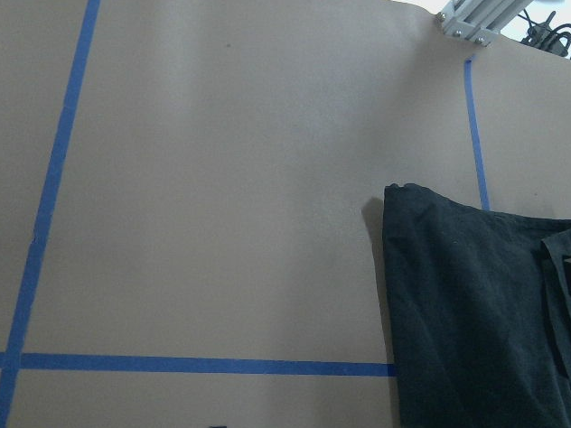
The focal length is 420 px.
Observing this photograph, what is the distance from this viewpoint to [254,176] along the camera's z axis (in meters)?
0.362

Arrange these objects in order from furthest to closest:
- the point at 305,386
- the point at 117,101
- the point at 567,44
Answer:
the point at 567,44, the point at 117,101, the point at 305,386

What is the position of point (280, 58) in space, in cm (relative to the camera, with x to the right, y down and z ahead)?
(-0.5, -15.2, 41.2)

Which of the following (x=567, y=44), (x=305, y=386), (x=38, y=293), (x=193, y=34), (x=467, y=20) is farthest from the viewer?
(x=567, y=44)

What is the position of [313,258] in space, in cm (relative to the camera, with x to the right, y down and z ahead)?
(2.4, 3.8, 35.6)

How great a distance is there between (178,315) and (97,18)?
0.264 meters

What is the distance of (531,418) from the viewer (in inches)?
13.92

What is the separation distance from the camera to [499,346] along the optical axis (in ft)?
1.203

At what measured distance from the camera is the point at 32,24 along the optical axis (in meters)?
0.343

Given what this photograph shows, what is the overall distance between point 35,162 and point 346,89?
286mm

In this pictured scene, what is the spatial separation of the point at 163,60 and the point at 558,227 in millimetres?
435

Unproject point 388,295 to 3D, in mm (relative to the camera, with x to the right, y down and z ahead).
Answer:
(89, 70, 361)

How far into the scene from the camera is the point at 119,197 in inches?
12.62

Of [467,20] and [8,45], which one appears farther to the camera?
[467,20]

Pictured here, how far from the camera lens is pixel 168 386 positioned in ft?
0.951

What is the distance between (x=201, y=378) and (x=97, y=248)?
0.394ft

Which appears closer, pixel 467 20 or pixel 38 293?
pixel 38 293

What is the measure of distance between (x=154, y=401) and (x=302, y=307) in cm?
12.7

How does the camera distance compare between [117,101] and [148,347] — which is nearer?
[148,347]

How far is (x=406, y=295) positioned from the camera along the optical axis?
363 mm

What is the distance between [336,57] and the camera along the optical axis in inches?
17.15

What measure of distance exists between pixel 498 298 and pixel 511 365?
60 mm

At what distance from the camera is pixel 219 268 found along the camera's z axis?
0.327 m
